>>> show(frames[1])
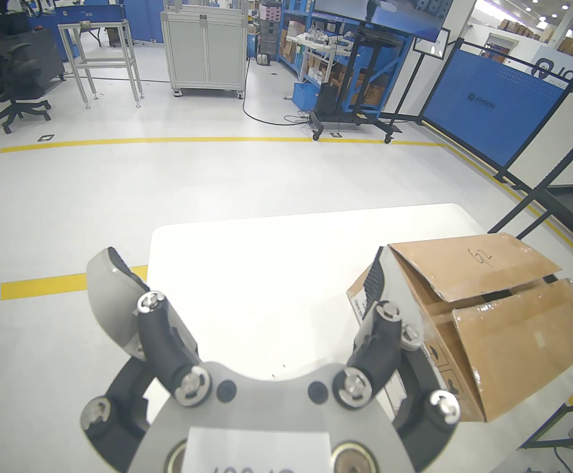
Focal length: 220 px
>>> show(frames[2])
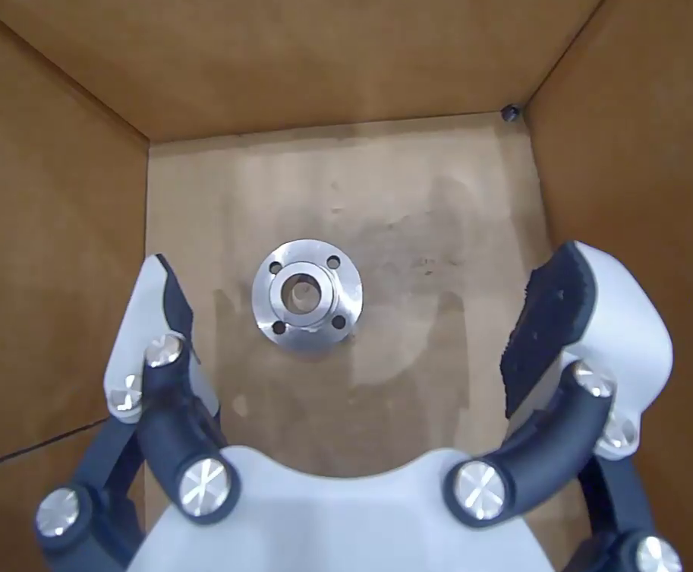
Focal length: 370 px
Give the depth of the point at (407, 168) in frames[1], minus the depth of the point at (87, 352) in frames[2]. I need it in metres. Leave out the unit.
2.07
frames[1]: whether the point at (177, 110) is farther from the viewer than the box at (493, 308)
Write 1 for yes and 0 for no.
1
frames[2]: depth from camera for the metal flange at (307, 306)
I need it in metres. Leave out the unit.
0.19
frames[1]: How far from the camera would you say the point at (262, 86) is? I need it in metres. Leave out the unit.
3.48
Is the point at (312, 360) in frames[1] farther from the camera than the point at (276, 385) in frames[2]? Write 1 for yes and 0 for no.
1
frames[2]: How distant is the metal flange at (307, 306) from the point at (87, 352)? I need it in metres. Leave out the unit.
0.10
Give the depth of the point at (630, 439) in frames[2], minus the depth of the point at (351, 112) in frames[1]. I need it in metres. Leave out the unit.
-2.69
